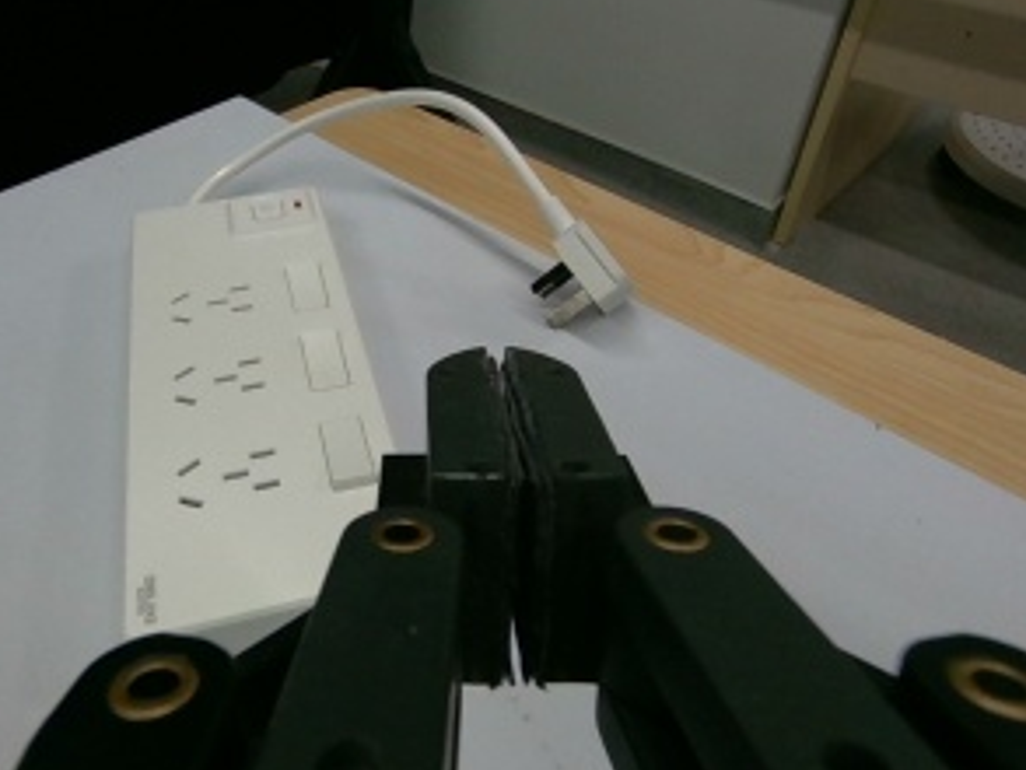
[request] Looking at the picture, what's the actual width of the power strip at pixel (236, 404) (mm)? Answer in JSON.
[reply] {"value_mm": 86}
[request] How far into the scene is the power strip at pixel (236, 404), counting from the camera (mm)? Answer in JSON.
[reply] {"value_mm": 259}
